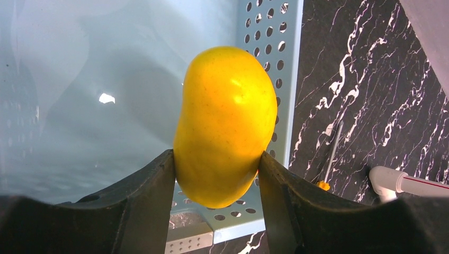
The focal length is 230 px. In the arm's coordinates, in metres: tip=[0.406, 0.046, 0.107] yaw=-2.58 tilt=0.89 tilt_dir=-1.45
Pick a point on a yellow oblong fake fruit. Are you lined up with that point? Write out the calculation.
Yellow oblong fake fruit: at (225, 129)
Where the gripper would land if it went straight down: (216, 156)
Gap right in the image ≈ -0.012 m (measured parallel to the ground, though from here the point appears right of the landing spot)
Gap up in the image ≈ 0.022 m
Image right, in the arm's axes = (cos(yaw), sin(yaw)) = (cos(-2.58), sin(-2.58)) = (-0.846, -0.533)
Image up, in the arm's axes = (-sin(yaw), cos(yaw)) = (0.533, -0.846)
Move = gap right × image right + gap up × image up = -0.012 × (-0.846, -0.533) + 0.022 × (0.533, -0.846) = (0.022, -0.012) m
Goal = tip + move = (0.406, 0.046) + (0.022, -0.012) = (0.428, 0.034) m
Distance to move = √(0.022² + (-0.012)²) = 0.025 m
Lined up (within 0.02 m)? 0.025 ≥ 0.02, so no
